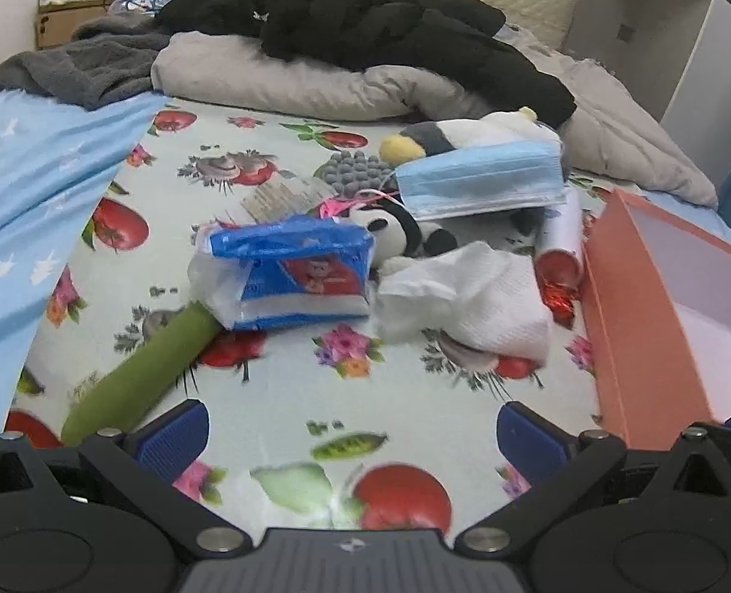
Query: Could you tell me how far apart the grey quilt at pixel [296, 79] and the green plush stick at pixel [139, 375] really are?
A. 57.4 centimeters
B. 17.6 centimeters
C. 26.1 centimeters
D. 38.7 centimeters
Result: A
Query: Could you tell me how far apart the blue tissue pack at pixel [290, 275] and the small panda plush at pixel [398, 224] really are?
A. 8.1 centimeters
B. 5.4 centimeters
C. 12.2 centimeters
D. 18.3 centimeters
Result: C
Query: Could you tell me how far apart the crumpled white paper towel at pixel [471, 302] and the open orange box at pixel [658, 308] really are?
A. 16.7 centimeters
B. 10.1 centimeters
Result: A
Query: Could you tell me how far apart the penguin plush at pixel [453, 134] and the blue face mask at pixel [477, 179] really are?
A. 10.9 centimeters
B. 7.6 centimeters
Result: A
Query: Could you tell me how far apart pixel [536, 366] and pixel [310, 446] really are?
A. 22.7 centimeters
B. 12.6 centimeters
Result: A
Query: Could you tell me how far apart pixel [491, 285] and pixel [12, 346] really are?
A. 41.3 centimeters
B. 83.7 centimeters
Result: A
